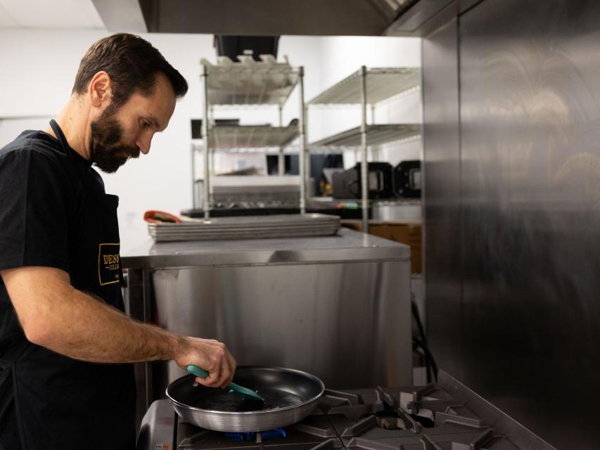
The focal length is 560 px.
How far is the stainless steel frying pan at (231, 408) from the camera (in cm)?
98.8
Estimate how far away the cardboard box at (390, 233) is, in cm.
227.9
